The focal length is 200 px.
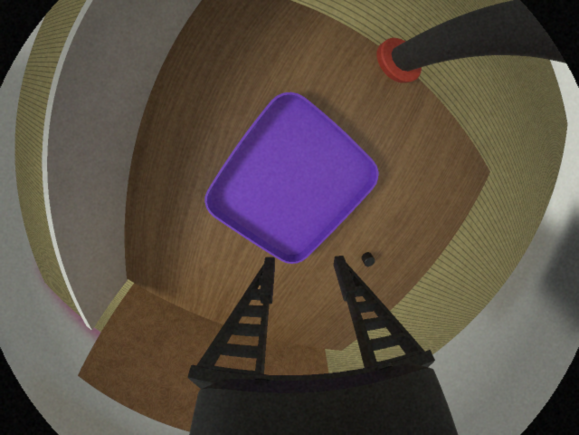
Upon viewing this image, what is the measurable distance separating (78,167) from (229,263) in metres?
0.353

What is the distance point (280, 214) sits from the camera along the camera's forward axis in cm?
36.3

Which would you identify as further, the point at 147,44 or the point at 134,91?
the point at 134,91

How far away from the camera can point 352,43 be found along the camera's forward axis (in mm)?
234

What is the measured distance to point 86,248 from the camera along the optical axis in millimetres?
230

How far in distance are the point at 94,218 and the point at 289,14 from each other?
0.507 m

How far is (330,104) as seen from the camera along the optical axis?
28.6 cm

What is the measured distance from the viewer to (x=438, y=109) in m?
0.278

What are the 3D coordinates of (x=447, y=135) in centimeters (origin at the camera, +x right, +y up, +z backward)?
(33.8, 17.5, -30.1)

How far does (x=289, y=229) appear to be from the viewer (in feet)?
1.239

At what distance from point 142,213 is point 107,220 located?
0.286 feet

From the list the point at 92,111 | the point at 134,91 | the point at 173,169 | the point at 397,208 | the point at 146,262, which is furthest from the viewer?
the point at 146,262

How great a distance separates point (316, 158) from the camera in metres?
0.322

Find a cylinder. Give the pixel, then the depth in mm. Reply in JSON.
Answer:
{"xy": [368, 259], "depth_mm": 394}

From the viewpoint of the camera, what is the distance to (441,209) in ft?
1.230

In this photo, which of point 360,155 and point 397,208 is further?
point 397,208

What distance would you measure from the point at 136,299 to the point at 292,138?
27.62 inches

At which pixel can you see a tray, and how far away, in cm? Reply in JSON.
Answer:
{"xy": [290, 179], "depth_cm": 33.7}

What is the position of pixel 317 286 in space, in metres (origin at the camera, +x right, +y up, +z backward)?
(0.066, -0.166, -0.450)
